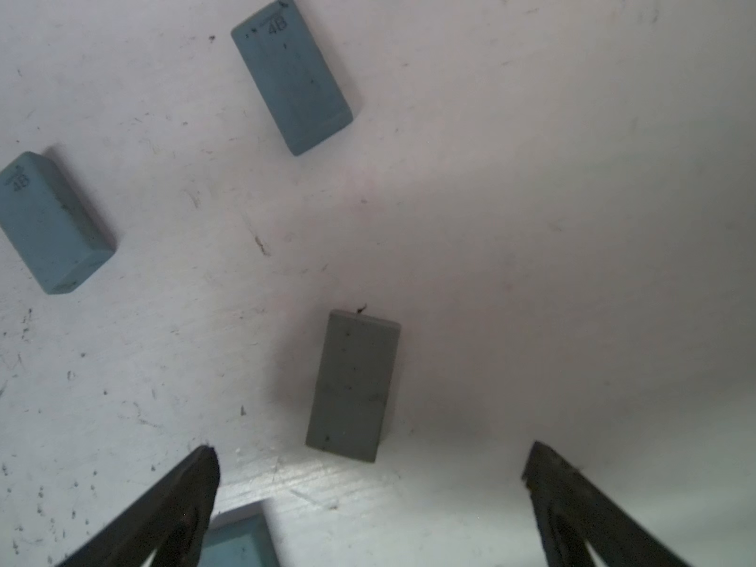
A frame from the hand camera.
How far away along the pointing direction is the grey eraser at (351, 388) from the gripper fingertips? roughly 0.020 m
